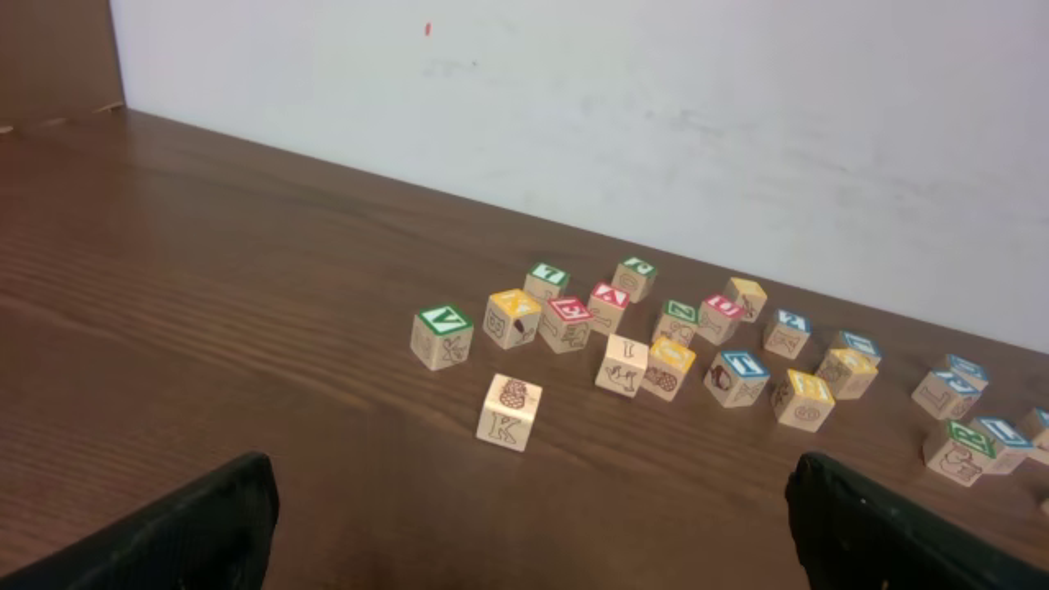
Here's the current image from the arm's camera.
the plain tan block at pixel (625, 366) grip opening (cm) = 3
camera depth of the plain tan block at pixel (625, 366) (cm) = 37
